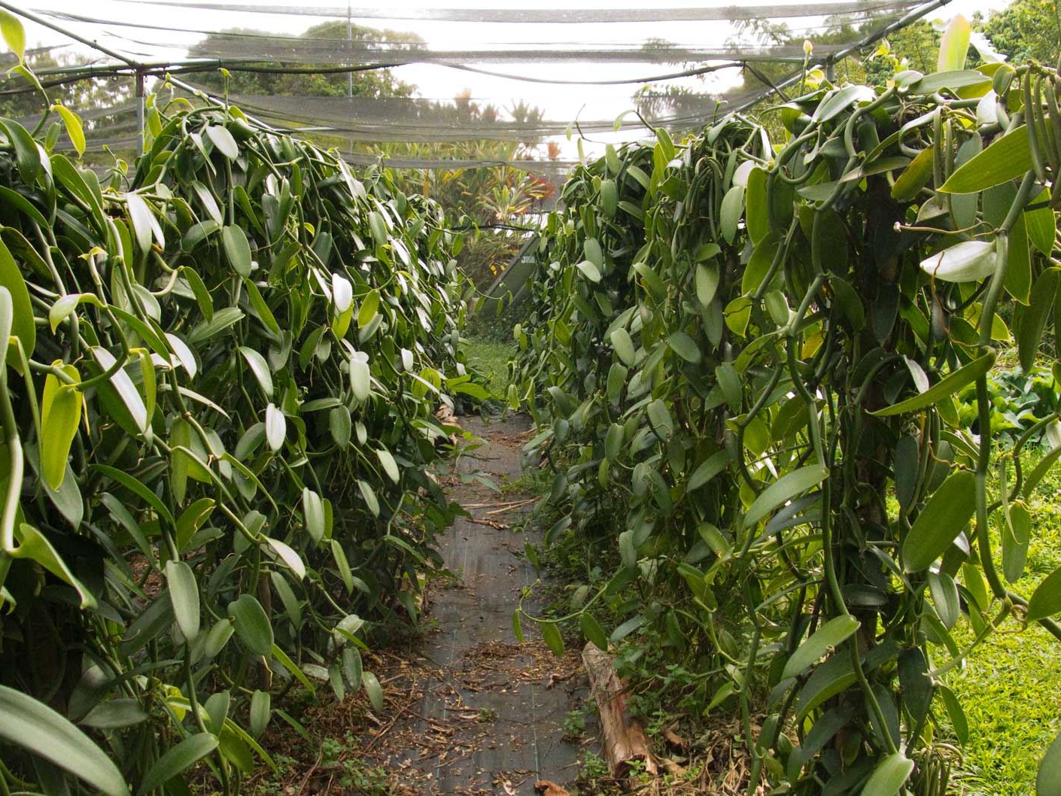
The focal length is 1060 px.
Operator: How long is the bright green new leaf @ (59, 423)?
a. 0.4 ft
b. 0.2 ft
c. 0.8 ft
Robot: a
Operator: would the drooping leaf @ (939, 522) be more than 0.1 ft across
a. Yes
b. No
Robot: a
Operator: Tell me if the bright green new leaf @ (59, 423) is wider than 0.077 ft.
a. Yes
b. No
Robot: a
